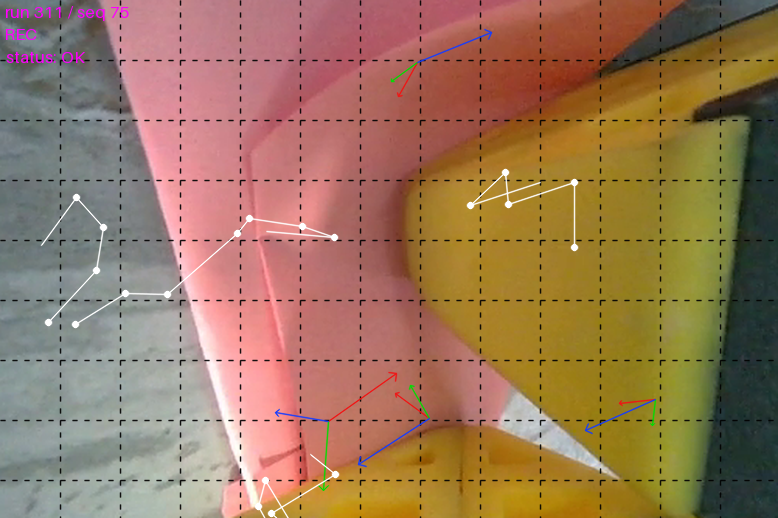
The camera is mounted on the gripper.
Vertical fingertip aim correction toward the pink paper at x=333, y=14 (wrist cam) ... Up.
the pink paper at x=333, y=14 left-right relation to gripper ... Left.
